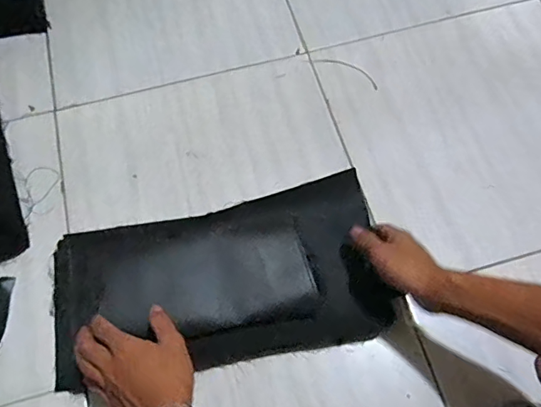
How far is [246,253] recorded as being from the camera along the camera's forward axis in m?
0.596

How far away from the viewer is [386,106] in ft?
2.332

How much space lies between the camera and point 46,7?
2.574ft

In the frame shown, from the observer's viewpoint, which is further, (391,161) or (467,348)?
(391,161)

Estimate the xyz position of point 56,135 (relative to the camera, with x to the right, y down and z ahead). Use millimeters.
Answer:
(-313, -100, 700)

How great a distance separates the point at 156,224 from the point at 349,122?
0.312 meters

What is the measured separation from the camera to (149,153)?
690 millimetres

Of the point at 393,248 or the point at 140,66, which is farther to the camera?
the point at 140,66

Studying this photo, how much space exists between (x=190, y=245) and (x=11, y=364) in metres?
0.256

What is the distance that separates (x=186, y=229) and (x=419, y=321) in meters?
0.315

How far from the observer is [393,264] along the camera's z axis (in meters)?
0.493

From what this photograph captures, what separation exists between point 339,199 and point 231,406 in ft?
0.915

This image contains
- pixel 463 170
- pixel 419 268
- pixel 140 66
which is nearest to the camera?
pixel 419 268

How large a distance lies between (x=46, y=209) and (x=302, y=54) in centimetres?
44.2

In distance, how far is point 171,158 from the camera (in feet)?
2.253

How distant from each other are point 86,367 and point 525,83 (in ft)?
2.352

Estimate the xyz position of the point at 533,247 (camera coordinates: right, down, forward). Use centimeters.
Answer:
(34.1, 5.7, 62.1)

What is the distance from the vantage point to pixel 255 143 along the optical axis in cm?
70.0

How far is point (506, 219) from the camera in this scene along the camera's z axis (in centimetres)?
63.8

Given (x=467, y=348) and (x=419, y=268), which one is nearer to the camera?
(x=419, y=268)

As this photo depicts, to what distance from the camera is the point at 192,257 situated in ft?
1.966

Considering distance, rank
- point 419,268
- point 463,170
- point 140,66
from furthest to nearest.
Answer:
point 140,66, point 463,170, point 419,268

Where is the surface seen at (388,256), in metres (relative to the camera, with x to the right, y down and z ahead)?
(0.123, 0.056, 0.500)
